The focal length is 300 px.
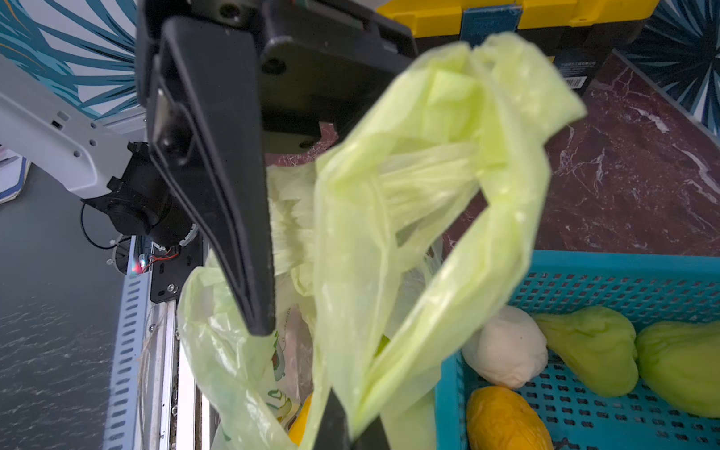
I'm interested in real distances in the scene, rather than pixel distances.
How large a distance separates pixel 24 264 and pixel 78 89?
0.312 m

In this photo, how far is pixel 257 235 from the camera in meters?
0.082

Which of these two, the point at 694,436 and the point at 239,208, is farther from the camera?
the point at 694,436

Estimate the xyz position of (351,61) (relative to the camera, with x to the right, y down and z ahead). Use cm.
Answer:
(-0.3, -5.1, 10.0)

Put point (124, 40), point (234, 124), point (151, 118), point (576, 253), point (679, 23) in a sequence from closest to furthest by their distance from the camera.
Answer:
1. point (234, 124)
2. point (151, 118)
3. point (576, 253)
4. point (679, 23)
5. point (124, 40)

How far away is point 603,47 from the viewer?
395 millimetres

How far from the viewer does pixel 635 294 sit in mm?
293

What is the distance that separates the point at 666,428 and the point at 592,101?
407 millimetres

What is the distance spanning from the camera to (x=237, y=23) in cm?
8.7

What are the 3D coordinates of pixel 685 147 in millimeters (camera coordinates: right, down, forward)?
(442, -99, 425)

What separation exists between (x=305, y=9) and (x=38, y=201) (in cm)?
70.6

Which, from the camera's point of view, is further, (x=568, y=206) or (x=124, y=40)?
(x=124, y=40)

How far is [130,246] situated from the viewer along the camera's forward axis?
45.7cm

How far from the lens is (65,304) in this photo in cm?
42.6

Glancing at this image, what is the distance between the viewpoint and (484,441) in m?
0.262

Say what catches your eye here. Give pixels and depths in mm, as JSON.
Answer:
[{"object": "teal basket", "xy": [622, 277], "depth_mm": 273}]

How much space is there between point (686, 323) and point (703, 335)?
0.070 ft

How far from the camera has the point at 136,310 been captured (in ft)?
1.353
